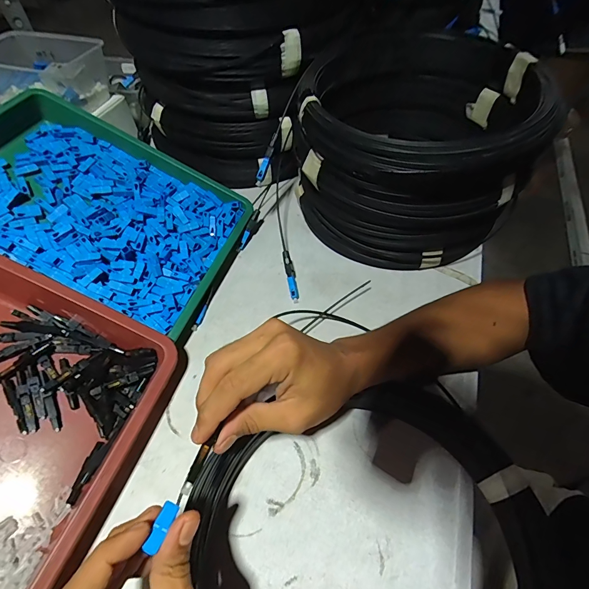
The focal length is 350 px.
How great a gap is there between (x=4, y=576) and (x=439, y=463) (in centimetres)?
35.3

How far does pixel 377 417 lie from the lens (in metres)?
0.335

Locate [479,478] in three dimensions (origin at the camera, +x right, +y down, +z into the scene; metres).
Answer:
(0.151, 0.150, 0.286)

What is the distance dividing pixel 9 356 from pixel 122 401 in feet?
0.368

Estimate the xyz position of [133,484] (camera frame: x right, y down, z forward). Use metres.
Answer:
(-0.143, 0.169, 0.312)

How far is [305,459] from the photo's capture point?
318 millimetres

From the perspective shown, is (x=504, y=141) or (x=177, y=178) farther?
(x=177, y=178)

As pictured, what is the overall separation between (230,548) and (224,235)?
331mm

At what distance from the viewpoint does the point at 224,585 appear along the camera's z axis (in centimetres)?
26.6

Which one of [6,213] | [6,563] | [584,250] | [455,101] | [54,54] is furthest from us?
[584,250]

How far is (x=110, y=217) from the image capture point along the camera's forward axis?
1.388 feet

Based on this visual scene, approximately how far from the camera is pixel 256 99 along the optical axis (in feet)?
1.431

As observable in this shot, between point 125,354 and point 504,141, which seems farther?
point 125,354

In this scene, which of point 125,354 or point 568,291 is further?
point 125,354

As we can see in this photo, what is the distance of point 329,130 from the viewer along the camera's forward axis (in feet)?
1.099

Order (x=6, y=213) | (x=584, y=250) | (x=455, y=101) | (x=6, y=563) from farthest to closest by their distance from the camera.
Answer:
1. (x=584, y=250)
2. (x=455, y=101)
3. (x=6, y=213)
4. (x=6, y=563)

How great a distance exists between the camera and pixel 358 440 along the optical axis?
1.059 ft

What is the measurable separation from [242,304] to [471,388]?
0.263 m

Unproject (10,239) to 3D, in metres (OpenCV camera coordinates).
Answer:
(-0.303, -0.059, 0.375)

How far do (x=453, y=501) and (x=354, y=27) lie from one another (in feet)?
1.707

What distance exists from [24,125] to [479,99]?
1.911ft

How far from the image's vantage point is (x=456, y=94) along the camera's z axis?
1.549ft

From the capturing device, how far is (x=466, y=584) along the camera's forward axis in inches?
10.20
